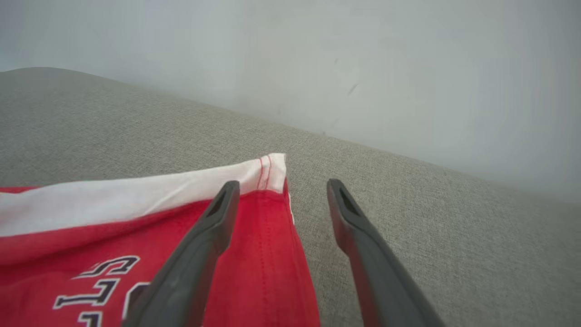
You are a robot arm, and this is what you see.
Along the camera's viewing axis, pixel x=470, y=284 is 0.111 m out.
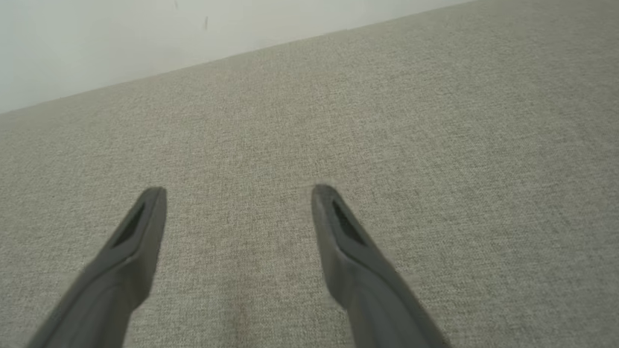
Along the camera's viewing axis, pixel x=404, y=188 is 0.195 m out.
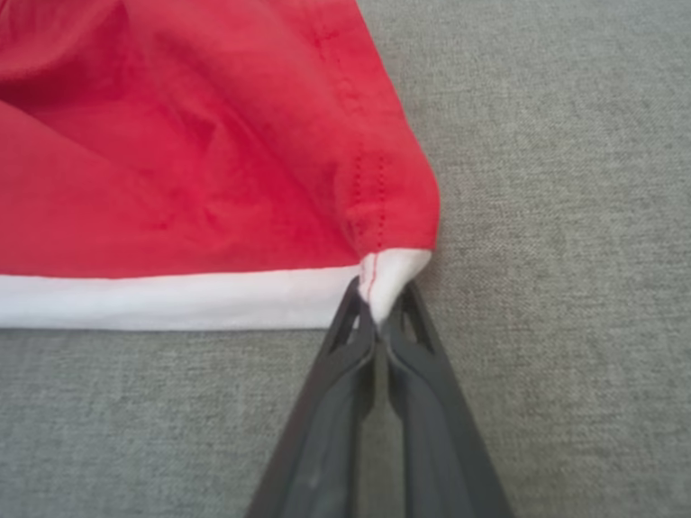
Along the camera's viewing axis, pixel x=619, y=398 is 0.081 m out.
